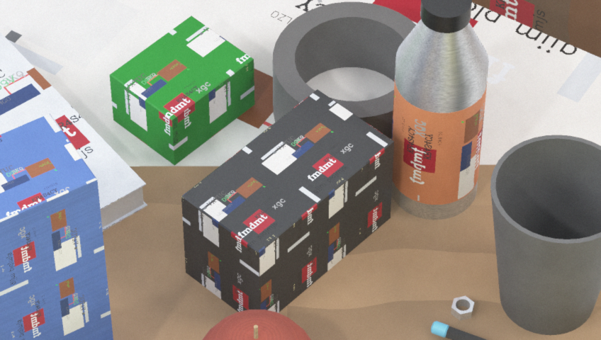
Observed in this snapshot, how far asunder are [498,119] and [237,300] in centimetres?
23.7

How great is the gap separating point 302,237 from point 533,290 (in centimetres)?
14.2

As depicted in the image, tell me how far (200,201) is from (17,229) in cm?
17.7

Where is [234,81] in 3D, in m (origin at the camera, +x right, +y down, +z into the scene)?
(-0.043, -0.058, 1.482)

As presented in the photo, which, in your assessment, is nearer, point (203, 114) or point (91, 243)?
point (91, 243)

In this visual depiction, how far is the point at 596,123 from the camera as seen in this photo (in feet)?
4.947

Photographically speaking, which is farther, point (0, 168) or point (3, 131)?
point (3, 131)

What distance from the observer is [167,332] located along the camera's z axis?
54.75 inches

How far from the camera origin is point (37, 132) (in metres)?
1.238

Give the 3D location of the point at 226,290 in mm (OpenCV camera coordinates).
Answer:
(-45, 74, 1394)

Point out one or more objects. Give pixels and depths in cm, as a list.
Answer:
- box [182, 89]: 146.5 cm
- bottle [439, 112]: 137.3 cm

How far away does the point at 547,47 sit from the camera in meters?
1.554

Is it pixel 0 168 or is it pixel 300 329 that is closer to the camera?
pixel 0 168

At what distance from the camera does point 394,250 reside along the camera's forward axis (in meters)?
1.433

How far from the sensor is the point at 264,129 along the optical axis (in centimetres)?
150.4

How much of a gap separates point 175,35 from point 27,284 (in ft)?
0.988

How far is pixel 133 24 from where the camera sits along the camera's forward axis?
5.143ft

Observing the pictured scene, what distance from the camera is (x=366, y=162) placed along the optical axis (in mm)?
1382
